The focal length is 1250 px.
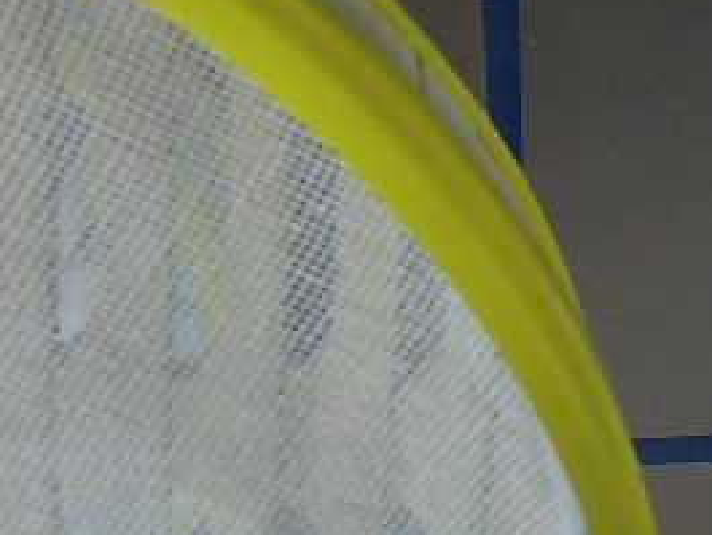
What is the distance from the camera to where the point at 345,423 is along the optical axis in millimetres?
209

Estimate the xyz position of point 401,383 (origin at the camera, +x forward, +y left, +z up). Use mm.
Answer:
(199, -7, -18)

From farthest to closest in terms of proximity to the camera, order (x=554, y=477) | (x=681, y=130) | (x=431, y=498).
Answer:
(x=681, y=130)
(x=431, y=498)
(x=554, y=477)

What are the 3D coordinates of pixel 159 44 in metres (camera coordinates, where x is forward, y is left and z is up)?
(0.201, 0.030, 0.035)

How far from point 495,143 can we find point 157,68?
0.08 metres

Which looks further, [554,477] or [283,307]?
[283,307]

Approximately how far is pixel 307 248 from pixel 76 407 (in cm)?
6.2

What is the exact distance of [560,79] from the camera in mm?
352

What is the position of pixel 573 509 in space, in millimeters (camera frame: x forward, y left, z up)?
(179, -31, -35)

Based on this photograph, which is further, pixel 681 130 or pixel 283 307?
pixel 681 130

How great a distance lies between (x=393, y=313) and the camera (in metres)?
0.20

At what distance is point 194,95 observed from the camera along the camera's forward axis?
20.2 cm

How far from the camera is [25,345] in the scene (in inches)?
9.31

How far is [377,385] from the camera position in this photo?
0.664 ft

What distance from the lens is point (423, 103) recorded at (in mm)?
128

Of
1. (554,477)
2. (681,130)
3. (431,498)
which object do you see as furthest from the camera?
(681,130)

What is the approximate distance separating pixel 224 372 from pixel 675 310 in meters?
0.20

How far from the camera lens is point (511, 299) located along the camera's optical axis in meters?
0.13

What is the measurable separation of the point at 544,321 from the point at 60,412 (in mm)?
130

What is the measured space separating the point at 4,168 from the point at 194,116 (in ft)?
0.13

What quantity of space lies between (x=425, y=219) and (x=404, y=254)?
62 millimetres

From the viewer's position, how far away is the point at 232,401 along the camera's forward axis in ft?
0.73
